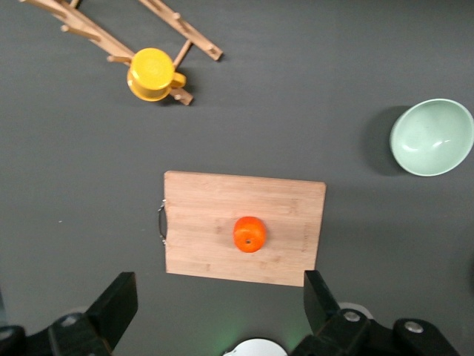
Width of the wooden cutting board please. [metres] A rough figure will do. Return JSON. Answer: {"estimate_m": 0.33}
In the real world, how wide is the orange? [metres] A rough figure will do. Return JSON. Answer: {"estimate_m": 0.06}
